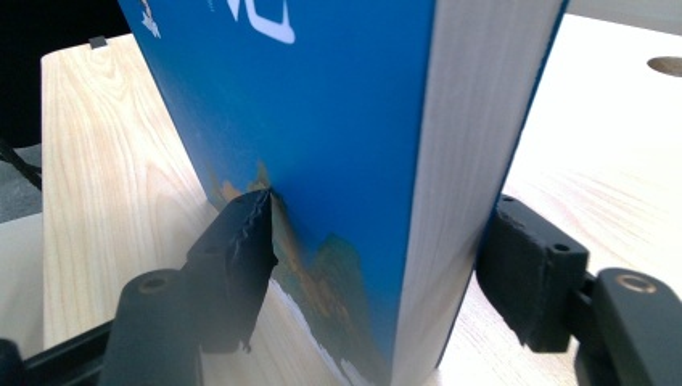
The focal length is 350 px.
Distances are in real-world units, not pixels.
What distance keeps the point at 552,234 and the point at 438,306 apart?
0.031 m

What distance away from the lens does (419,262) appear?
6.5cm

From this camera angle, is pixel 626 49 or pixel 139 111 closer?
pixel 139 111

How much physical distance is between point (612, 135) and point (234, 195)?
272mm

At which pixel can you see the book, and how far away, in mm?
(322,161), 68 mm

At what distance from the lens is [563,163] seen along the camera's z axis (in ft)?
0.780

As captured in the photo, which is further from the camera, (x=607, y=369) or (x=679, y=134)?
(x=679, y=134)

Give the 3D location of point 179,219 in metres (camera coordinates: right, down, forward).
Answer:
(-0.099, 0.016, 0.216)

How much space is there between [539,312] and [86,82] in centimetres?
47.4

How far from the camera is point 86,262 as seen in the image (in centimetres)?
19.5

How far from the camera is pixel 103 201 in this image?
233mm

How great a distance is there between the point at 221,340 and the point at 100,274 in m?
0.159

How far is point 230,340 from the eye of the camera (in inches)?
2.80

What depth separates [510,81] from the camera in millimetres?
53

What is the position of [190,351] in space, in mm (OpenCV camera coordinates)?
(-21, 23, 50)

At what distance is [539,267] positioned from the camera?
70 millimetres

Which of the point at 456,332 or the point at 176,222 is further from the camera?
the point at 176,222

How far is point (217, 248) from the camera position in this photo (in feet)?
0.230
